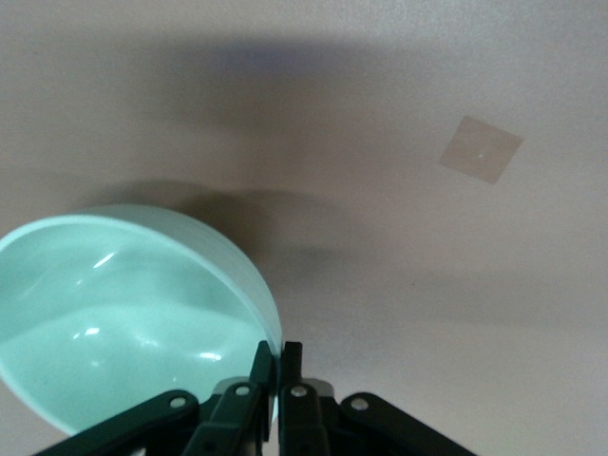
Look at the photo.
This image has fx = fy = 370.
What's the distance to the bowl at (124, 313) from the camera position? I'd estimate 0.191 m.
The spot at pixel (386, 17) and the spot at pixel (369, 161): which of them is farther from the lens? I'd go with the spot at pixel (369, 161).
Along the viewing direction, how far away is the spot at pixel (45, 100)? Depth: 0.167 m.
